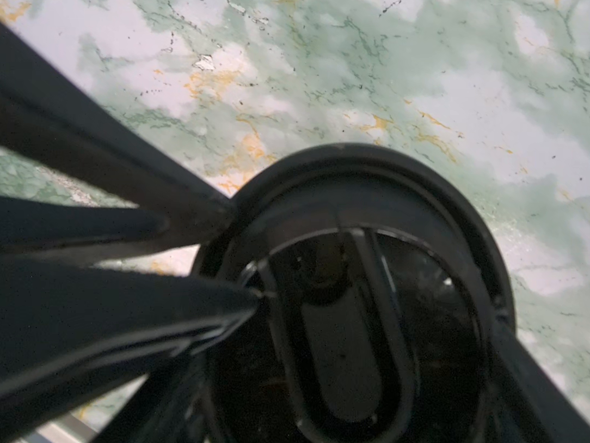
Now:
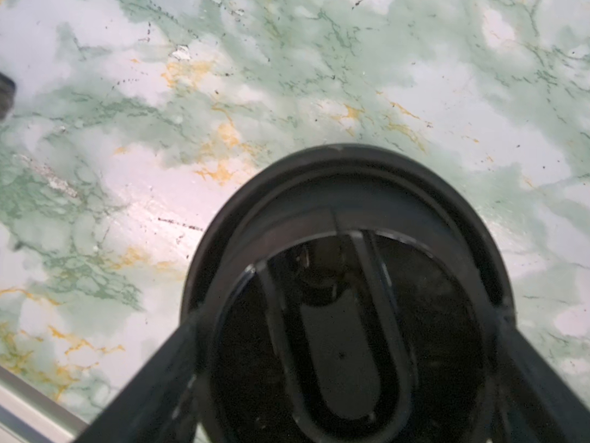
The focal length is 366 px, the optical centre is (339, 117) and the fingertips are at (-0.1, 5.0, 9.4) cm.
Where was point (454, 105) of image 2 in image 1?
[486, 115]
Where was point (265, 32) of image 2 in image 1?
[290, 41]
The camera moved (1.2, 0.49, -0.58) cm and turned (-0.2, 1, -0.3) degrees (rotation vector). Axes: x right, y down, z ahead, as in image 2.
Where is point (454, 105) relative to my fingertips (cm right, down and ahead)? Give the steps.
Match in image 1: (486, 115)
Lens distortion: small
Corrected for the turn = (486, 115) rotated by (0.2, -1, 0.3) degrees = (479, 114)
Shift in x = 479 - 454 = 25 px
Pixels from centre = 479 - 339 = 140 px
Depth = (focal length · move right - pixels from centre · move ahead) / shift = (366 · 1.2 - 140 · (-0.58)) / 25 = (439.2 - (-81.2)) / 25 = 520.4 / 25 = 20.8 cm
Right of the camera = (x - centre x) · depth / focal length = (454 - 339) · 20.8 / 366 = 6.5 cm
Down from the camera = (y - centre y) · depth / focal length = (105 - 117) · 20.8 / 366 = -0.7 cm
From the fingertips = (right, down, depth) - fingertips = (6.5, -0.7, 20.8) - (-0.1, 5.0, 9.4) = (6.6, -5.7, 11.4) cm
Between the fingers? no
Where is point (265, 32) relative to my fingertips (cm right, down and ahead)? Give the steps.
Match in image 1: (290, 41)
Lens distortion: small
Corrected for the turn = (290, 41) rotated by (0.2, -1, 0.3) degrees = (284, 39)
Shift in x = 284 - 265 = 19 px
Pixels from centre = 284 - 339 = -55 px
Depth = (focal length · move right - pixels from centre · move ahead) / shift = (366 · 1.2 - (-55) · (-0.58)) / 19 = (439.2 - 31.9) / 19 = 407.3 / 19 = 21.4 cm
Right of the camera ≈ -4.4 cm
Down from the camera ≈ -4.7 cm
From the fingertips = (right, down, depth) - fingertips = (-4.4, -4.7, 21.4) - (-0.1, 5.0, 9.4) = (-4.3, -9.7, 12.0) cm
Between the fingers? no
